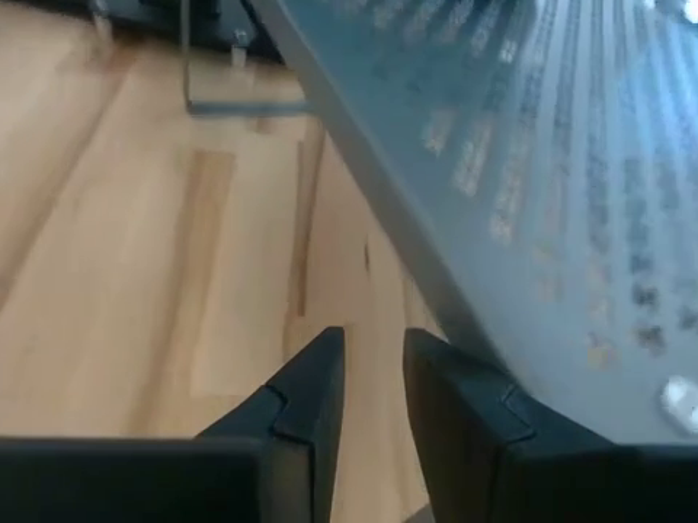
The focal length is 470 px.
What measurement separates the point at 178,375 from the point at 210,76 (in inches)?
10.14

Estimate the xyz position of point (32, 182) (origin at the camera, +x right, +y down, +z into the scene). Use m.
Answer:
(-0.184, -0.046, 0.268)

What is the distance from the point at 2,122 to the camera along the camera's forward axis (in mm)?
290

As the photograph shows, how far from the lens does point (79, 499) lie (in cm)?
3.4

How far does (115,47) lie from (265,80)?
120mm

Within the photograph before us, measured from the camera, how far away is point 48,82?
324 millimetres

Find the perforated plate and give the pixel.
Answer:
(532,217)

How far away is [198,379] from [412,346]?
154 mm

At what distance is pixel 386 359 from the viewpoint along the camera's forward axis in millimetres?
257

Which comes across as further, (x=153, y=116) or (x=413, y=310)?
(x=153, y=116)

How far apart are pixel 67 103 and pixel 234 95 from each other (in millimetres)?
118

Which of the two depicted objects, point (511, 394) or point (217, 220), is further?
point (217, 220)

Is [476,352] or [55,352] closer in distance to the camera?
[476,352]

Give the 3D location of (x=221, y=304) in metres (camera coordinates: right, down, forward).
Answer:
(-0.068, 0.023, 0.251)

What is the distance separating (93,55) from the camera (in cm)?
35.5

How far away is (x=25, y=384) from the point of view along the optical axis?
201 millimetres

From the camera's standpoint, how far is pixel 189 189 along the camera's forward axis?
296 mm

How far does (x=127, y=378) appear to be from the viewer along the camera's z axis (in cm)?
21.4
